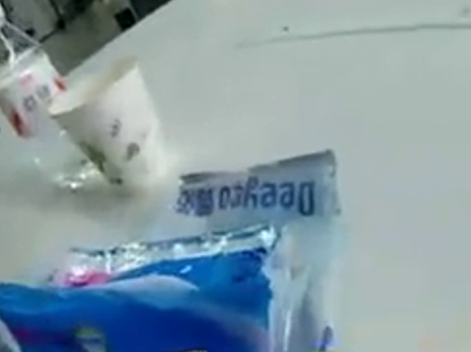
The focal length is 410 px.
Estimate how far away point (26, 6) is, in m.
4.497
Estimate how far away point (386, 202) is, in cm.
19.4
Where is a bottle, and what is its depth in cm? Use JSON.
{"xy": [24, 82], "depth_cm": 27.4}
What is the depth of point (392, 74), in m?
0.286
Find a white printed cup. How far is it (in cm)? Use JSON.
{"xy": [105, 111], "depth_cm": 24.0}
